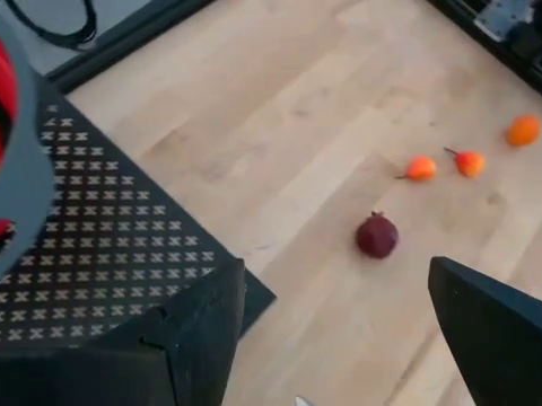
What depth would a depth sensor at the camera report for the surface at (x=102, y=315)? 23.9 cm
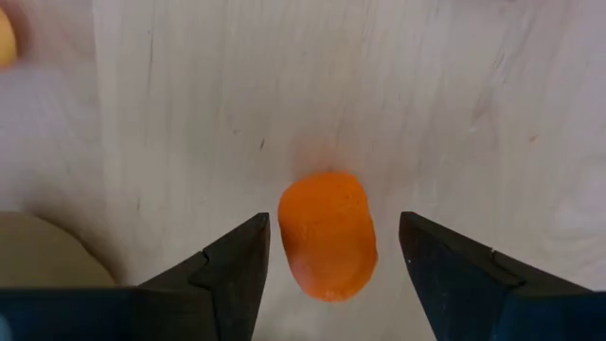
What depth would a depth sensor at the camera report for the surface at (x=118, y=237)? 14.2 cm
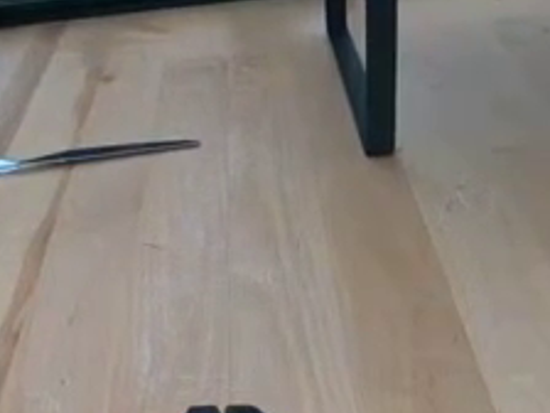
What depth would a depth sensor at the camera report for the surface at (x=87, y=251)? 39.2 cm
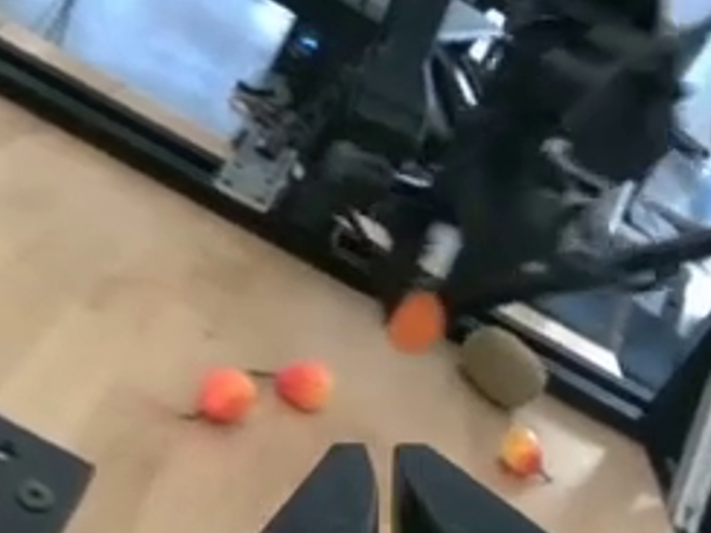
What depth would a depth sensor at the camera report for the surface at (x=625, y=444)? 82.4 cm
